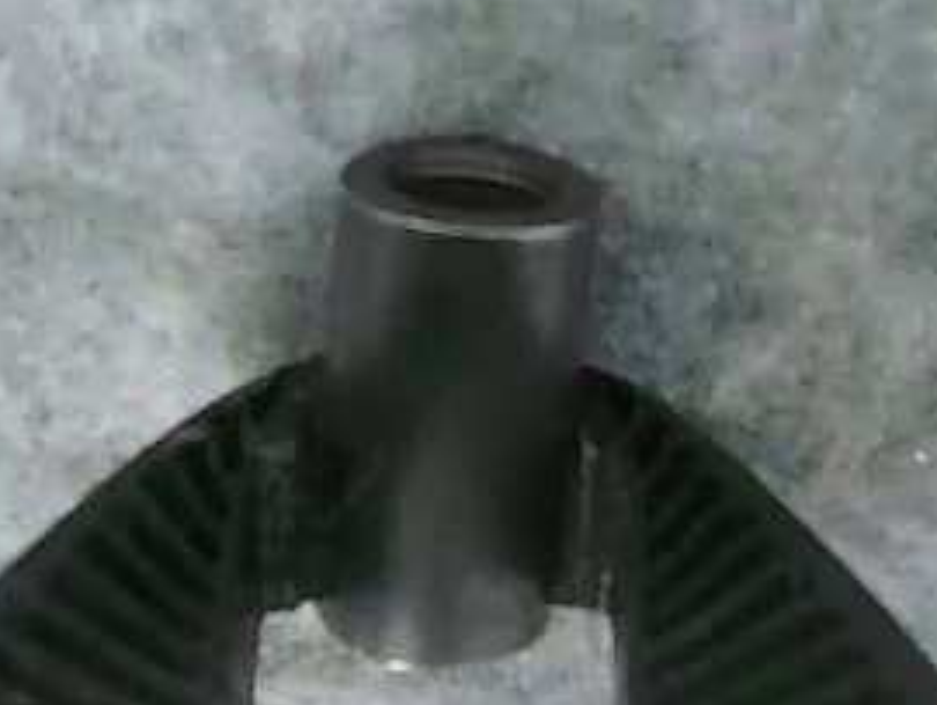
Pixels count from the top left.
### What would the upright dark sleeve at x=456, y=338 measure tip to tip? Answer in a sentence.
The longest visible dimension of the upright dark sleeve at x=456, y=338 is 1.5 inches.

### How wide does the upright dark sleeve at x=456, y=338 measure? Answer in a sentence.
The real-world width of the upright dark sleeve at x=456, y=338 is close to 0.7 inches.

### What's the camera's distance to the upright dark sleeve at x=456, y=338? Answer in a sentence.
Measured from the camera, the upright dark sleeve at x=456, y=338 is 4.2 inches away.

